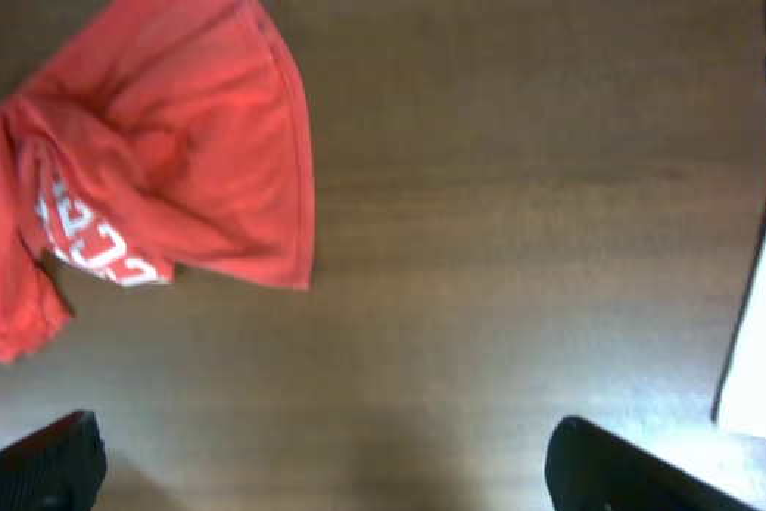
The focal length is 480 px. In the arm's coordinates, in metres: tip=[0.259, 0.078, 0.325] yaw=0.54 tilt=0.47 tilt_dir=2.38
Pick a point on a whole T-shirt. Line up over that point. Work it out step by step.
Whole T-shirt: pixel (137, 171)
Going straight down, the gripper lands at: (377, 312)
Error right in the image: about -0.214 m
Error up in the image: about 0.126 m
Image right, in the arm's axes = (cos(yaw), sin(yaw)) = (cos(0.54), sin(0.54)) = (0.858, 0.514)
Image up, in the arm's axes = (-sin(yaw), cos(yaw)) = (-0.514, 0.858)
Move = error right * image right + error up * image up = -0.214 * (0.858, 0.514) + 0.126 * (-0.514, 0.858) = (-0.248, -0.002) m
Goal = tip + move = (0.259, 0.078) + (-0.248, -0.002) = (0.011, 0.076) m
Length of the move = sqrt((-0.248)^2 + (-0.002)^2) = 0.248 m
Lined up already (within 0.02 m)? 0.248 >= 0.02, so no
